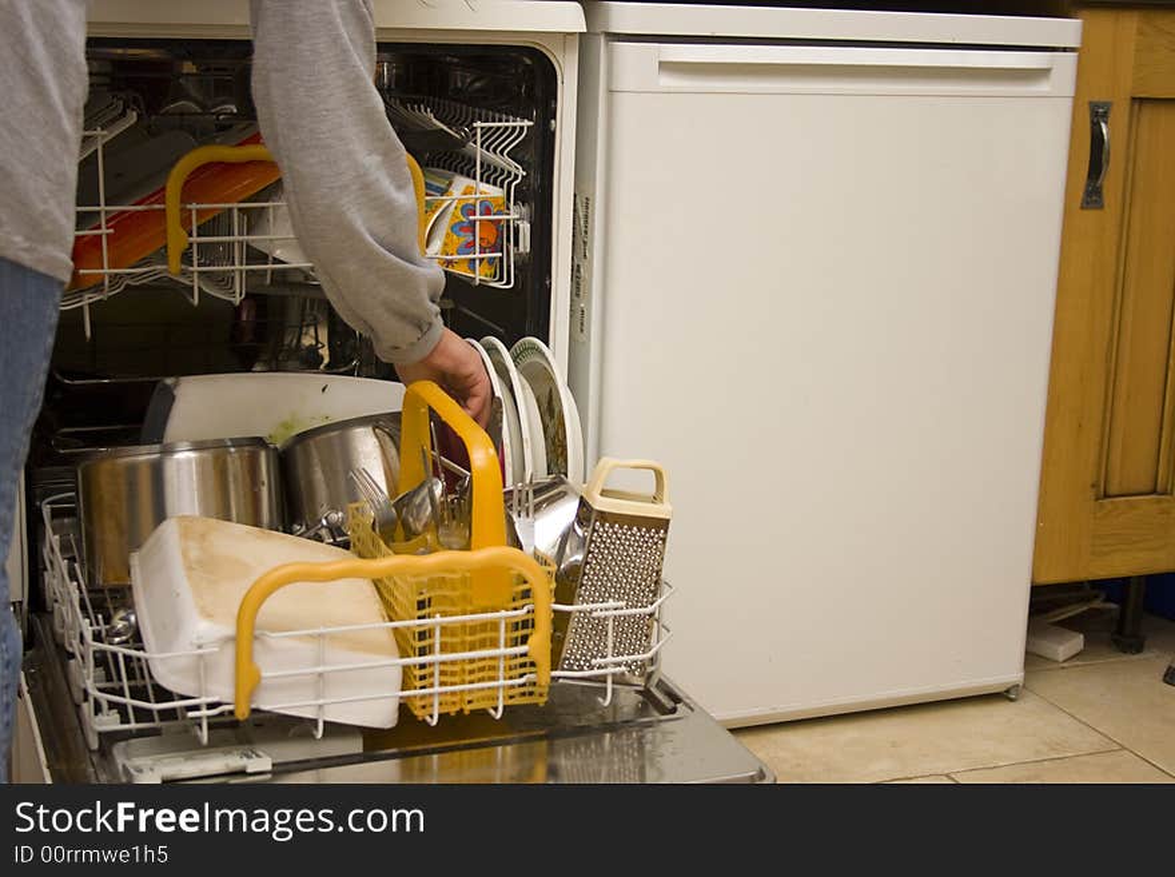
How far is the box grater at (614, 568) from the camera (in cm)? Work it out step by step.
Edge pixels: (634, 460), (603, 673)
Physical size ≈ 16.6 cm
Apparent size = √((634 − 603)² + (673 − 460)²) = 215 px
Focal length ≈ 1490 px
Depth = focal length × physical size / apparent size = 1490 × 16.6 / 215 = 115.0 cm
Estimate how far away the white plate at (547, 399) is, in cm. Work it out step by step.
Edge pixels: (530, 336), (576, 485)
Physical size ≈ 14.8 cm
Apparent size = √((576 − 530)² + (485 − 336)²) = 156 px
Depth = focal length × physical size / apparent size = 1490 × 14.8 / 156 = 141.4 cm
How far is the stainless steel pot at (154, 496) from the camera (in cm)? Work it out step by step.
Edge pixels: (77, 509), (284, 509)
Physical size ≈ 19.0 cm
Apparent size = 284 − 77 = 207 px
Depth = focal length × physical size / apparent size = 1490 × 19.0 / 207 = 136.8 cm
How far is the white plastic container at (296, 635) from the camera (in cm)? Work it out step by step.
Edge pixels: (132, 596), (396, 643)
Physical size ≈ 18.9 cm
Apparent size = √((396 − 132)² + (643 − 596)²) = 268 px
Depth = focal length × physical size / apparent size = 1490 × 18.9 / 268 = 105.1 cm
